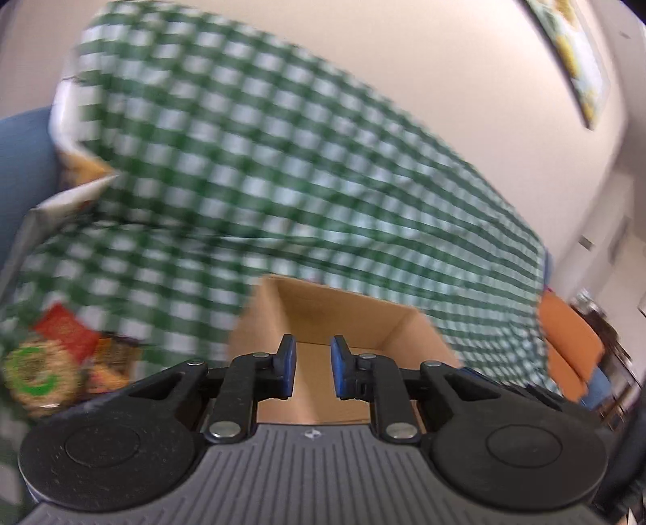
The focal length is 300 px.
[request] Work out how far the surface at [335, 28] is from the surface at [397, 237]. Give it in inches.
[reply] Approximately 21.3in
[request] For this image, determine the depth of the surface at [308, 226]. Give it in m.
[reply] Approximately 0.581m
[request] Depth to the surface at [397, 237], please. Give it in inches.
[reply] Approximately 26.4in
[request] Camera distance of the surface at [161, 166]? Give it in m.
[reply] Approximately 0.414m
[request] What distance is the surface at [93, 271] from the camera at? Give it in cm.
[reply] Approximately 33.7cm
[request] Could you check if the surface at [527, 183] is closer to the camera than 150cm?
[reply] Yes
